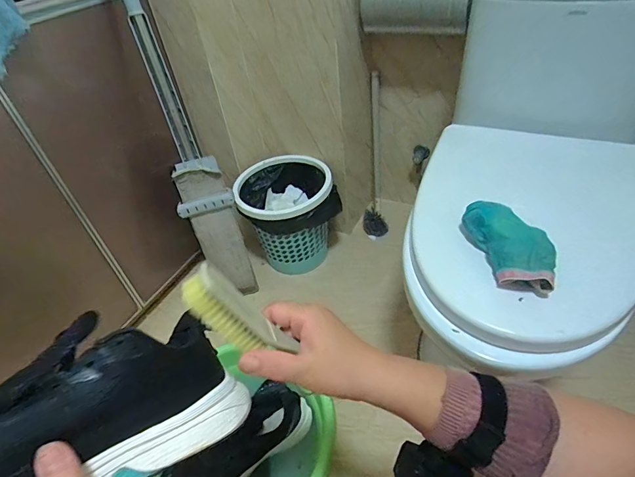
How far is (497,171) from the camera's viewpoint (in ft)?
2.82

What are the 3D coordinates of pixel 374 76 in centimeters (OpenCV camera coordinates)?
(15.7, -44.2, 103.7)

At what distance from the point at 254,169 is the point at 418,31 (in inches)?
21.20

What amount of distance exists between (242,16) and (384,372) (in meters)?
0.89

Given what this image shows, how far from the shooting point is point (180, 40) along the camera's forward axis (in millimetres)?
877

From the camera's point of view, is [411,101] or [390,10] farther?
[411,101]

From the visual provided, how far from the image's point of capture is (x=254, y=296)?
1.08 metres

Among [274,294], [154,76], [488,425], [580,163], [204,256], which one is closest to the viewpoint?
[488,425]

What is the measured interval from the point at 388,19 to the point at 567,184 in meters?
0.53

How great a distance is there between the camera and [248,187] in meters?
1.07

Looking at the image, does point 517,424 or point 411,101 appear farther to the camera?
point 411,101

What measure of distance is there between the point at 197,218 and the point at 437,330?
2.185 ft

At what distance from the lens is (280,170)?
1.10 m

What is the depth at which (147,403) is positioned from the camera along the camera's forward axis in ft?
0.98

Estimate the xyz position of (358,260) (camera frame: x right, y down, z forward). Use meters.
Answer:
(0.130, 0.069, 1.200)

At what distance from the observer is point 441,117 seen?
3.407ft

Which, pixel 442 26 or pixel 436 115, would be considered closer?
pixel 442 26

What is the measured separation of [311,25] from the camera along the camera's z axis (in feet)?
2.77

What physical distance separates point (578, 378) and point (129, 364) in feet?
3.15

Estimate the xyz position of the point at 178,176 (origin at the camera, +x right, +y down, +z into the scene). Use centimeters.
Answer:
(-33.7, -15.0, 91.7)

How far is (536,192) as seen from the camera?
83.6cm

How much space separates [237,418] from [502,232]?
413 mm

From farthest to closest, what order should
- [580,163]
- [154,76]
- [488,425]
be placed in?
[154,76] > [580,163] > [488,425]
